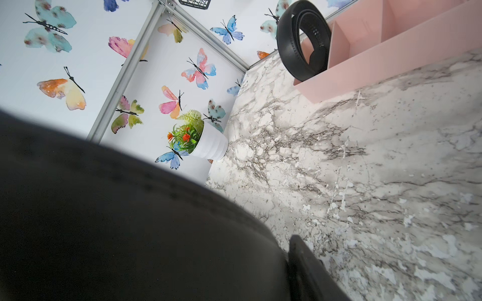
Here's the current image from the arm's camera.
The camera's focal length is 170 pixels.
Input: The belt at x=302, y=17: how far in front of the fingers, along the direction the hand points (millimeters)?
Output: Roughly 283 millimeters.
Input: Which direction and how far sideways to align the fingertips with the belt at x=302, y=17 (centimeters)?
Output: Right 9.7 centimeters.
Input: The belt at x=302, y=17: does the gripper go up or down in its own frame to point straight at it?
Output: Up.
